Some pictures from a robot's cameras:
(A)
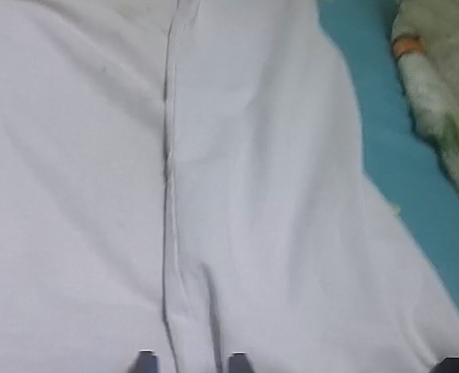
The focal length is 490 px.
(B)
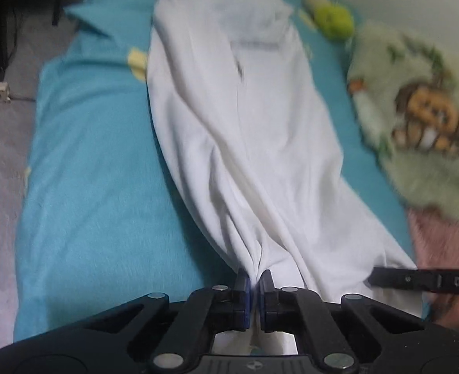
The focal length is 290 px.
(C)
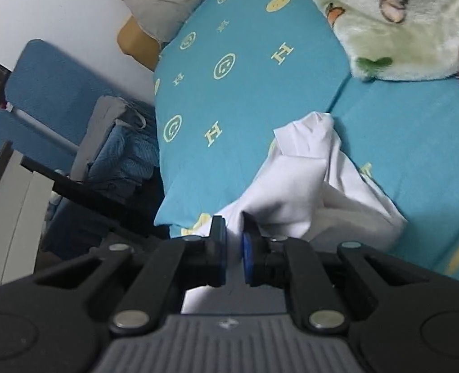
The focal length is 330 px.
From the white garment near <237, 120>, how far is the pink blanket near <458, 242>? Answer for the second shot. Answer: That's roughly 40.3 cm.
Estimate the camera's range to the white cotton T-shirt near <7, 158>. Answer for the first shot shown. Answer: That's 21.2 cm.
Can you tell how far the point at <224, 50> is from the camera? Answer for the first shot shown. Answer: Estimated at 34.0 cm.
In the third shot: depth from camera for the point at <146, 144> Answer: 124.7 cm.
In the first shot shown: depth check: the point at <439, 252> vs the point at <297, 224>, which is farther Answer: It would be the point at <439, 252>.
